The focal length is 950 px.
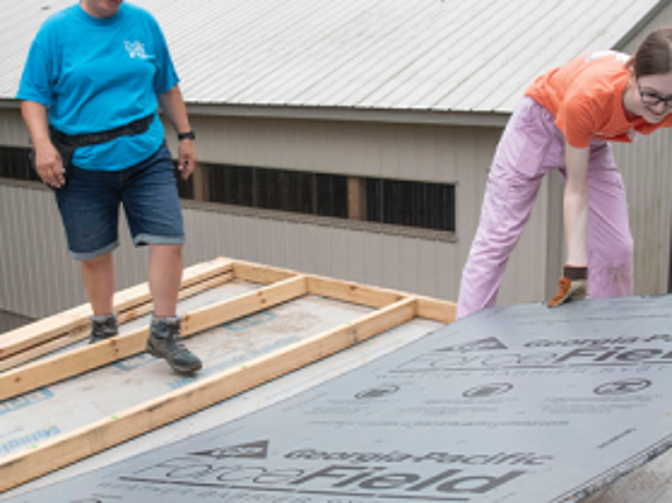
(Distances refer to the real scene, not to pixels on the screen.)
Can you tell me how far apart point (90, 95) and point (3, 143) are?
31.3ft

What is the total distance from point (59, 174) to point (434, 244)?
18.0ft

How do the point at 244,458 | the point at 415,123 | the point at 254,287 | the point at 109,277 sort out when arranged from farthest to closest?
the point at 415,123 > the point at 254,287 > the point at 109,277 > the point at 244,458

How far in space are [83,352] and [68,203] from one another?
707 mm

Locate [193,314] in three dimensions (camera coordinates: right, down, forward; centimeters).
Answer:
(-75, 33, 496)

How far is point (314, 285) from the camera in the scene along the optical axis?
5.77 metres

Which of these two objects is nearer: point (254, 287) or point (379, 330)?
point (379, 330)

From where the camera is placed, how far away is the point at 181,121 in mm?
4477

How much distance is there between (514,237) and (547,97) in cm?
60

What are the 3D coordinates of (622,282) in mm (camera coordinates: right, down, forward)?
(1224, 137, 4328)

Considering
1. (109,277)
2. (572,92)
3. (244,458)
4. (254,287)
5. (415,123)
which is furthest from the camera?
(415,123)

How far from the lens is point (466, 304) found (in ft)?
14.1

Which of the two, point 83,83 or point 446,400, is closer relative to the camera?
point 446,400

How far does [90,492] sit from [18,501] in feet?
0.66

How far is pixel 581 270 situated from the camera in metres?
3.73

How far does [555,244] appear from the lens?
8.36m

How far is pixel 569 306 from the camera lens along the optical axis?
3712mm

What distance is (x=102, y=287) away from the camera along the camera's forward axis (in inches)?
177

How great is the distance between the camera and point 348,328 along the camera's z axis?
15.2 feet

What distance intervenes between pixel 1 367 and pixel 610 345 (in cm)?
289

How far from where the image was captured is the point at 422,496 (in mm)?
2043

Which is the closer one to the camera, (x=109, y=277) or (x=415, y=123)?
(x=109, y=277)

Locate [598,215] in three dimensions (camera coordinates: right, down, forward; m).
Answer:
(1.09, -0.15, 4.22)
